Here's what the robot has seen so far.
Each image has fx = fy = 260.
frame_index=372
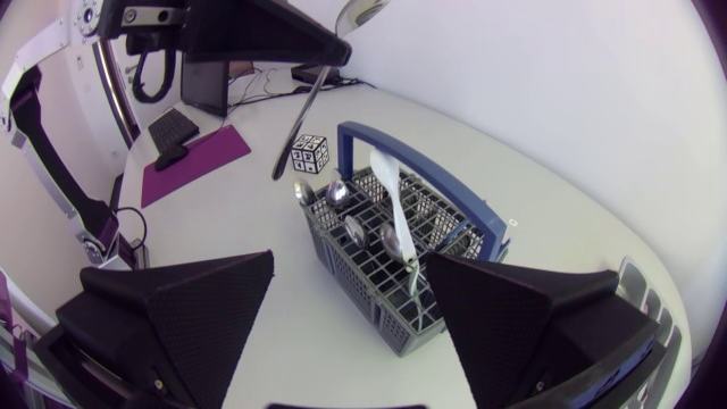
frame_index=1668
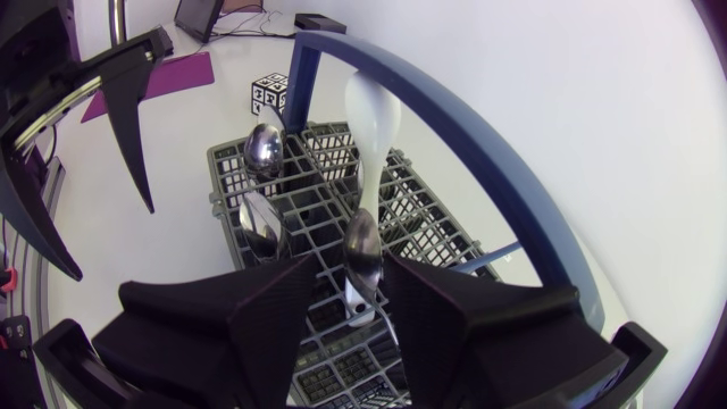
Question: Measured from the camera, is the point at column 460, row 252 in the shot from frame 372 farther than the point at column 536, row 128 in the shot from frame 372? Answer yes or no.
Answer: no

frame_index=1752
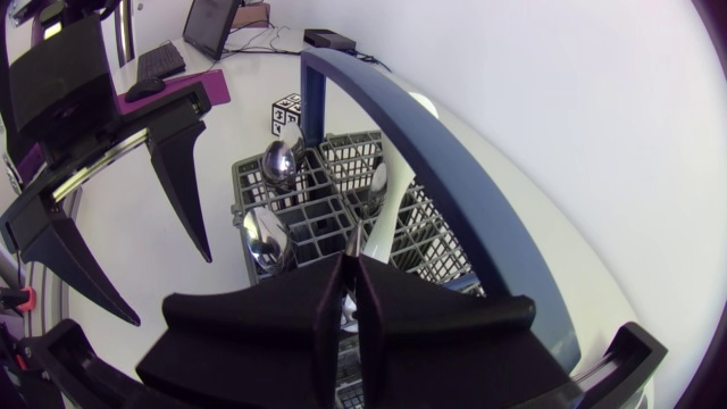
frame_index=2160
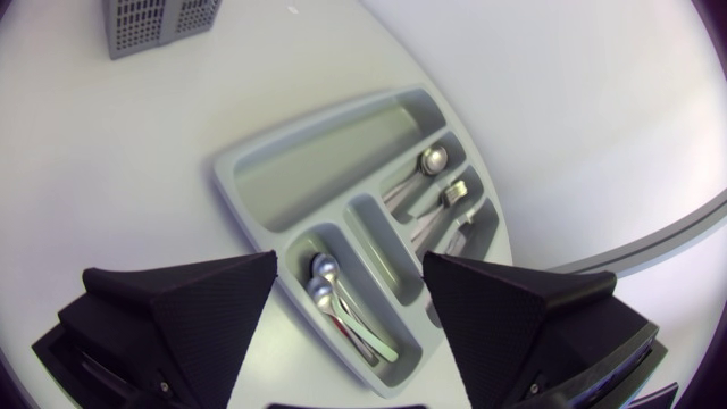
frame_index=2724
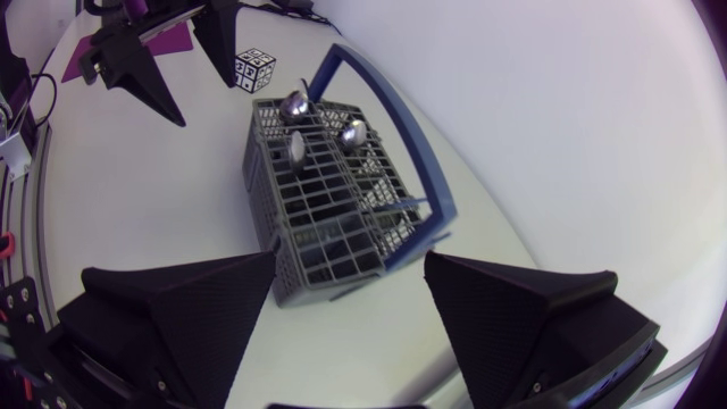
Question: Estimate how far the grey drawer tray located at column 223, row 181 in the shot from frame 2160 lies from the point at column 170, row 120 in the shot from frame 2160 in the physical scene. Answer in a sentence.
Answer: Going straight from the point at column 170, row 120 in the shot from frame 2160 to the grey drawer tray located at column 223, row 181 in the shot from frame 2160 covers 3.8 in.

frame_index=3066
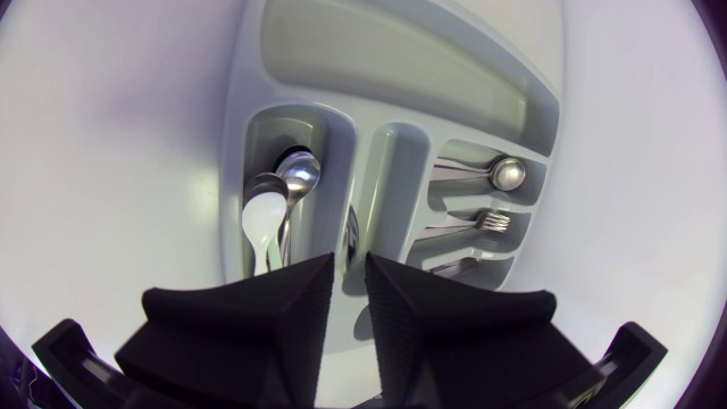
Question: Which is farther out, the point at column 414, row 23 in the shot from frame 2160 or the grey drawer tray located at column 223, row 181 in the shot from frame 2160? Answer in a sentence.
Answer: Between the grey drawer tray located at column 223, row 181 in the shot from frame 2160 and the point at column 414, row 23 in the shot from frame 2160, the one that lies farther from the camera is the point at column 414, row 23 in the shot from frame 2160.

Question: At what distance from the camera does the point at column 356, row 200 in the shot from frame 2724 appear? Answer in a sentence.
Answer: The photo places the point at column 356, row 200 in the shot from frame 2724 at a depth of 9.6 in.

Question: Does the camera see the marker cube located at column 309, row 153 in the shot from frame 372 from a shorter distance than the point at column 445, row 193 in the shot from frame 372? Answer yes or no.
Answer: no

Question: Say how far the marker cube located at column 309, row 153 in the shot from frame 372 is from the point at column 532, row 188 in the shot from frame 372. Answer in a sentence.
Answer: The direct distance between the marker cube located at column 309, row 153 in the shot from frame 372 and the point at column 532, row 188 in the shot from frame 372 works out to 19.8 in.

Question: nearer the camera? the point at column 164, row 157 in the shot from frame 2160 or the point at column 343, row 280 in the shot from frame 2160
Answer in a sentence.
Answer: Comparing how far the point at column 164, row 157 in the shot from frame 2160 and the point at column 343, row 280 in the shot from frame 2160 are from the camera, the nearer is the point at column 164, row 157 in the shot from frame 2160.

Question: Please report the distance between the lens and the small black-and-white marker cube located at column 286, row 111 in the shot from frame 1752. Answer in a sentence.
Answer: The range from the camera to the small black-and-white marker cube located at column 286, row 111 in the shot from frame 1752 is 15.6 in.

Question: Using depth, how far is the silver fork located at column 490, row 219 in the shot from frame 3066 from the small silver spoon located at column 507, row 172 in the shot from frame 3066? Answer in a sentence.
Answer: The Euclidean distance from the silver fork located at column 490, row 219 in the shot from frame 3066 to the small silver spoon located at column 507, row 172 in the shot from frame 3066 measures 2.6 in.

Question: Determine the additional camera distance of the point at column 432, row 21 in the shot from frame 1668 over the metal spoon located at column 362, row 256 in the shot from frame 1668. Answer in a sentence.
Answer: The extra depth of the point at column 432, row 21 in the shot from frame 1668 over the metal spoon located at column 362, row 256 in the shot from frame 1668 is 17.9 in.

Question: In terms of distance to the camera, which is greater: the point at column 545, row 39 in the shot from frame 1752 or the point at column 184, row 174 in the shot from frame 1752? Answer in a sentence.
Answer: Between the point at column 545, row 39 in the shot from frame 1752 and the point at column 184, row 174 in the shot from frame 1752, the more distant from the lens is the point at column 545, row 39 in the shot from frame 1752.

